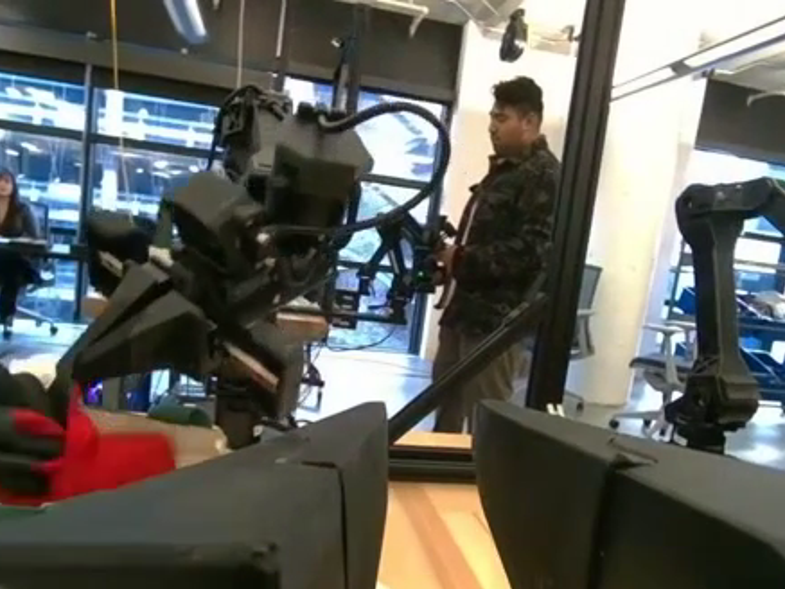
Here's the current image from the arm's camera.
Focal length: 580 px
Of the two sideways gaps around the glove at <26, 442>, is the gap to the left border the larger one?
no
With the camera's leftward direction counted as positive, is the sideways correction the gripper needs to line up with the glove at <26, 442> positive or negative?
positive
